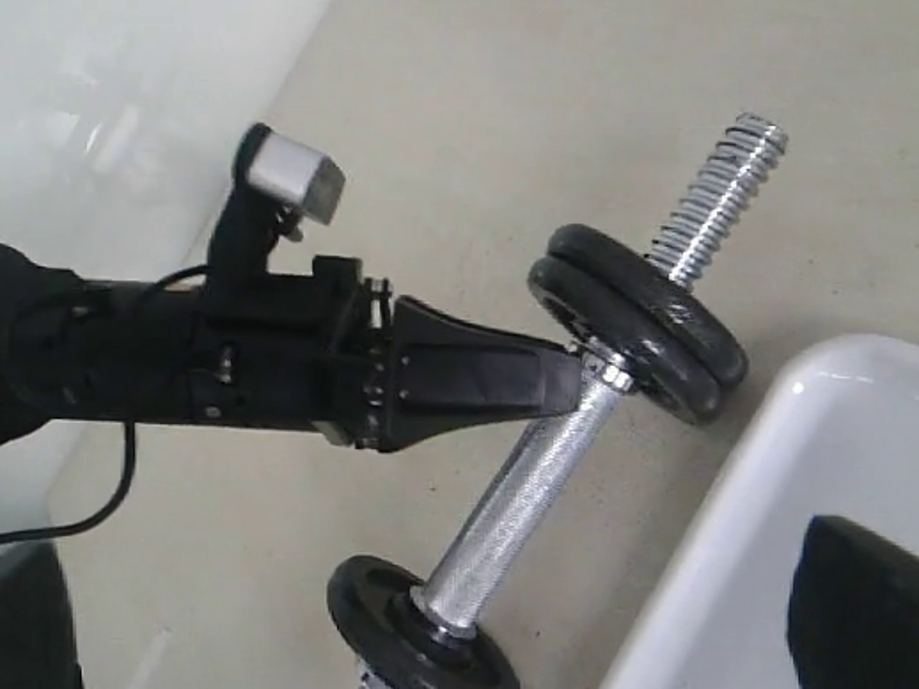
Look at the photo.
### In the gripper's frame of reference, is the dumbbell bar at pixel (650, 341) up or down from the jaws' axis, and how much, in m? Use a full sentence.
For the arm to point straight at the dumbbell bar at pixel (650, 341), its up/down shift in the gripper's own frame is 0.026 metres down.

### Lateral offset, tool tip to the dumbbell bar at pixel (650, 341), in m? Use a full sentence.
I need to move sideways to line up with the dumbbell bar at pixel (650, 341), and the move is 0.079 metres right.

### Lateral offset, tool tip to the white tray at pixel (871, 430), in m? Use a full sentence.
I need to move sideways to line up with the white tray at pixel (871, 430), and the move is 0.163 metres right.

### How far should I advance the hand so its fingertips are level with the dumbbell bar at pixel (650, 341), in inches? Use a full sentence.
Along the gripper's pointing direction, the dumbbell bar at pixel (650, 341) lies ahead of the fingertips by 6.8 inches.

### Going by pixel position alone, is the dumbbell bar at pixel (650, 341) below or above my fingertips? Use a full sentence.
The dumbbell bar at pixel (650, 341) appears above the fingertips in the photo.

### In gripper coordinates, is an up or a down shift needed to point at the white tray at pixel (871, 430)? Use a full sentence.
For pointing at the white tray at pixel (871, 430), the required vertical shift in gripper coordinates is down.

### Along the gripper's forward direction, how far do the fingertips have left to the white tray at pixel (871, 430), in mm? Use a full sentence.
In the gripper's forward direction, the gap from the tips to the white tray at pixel (871, 430) measures 181 millimetres.

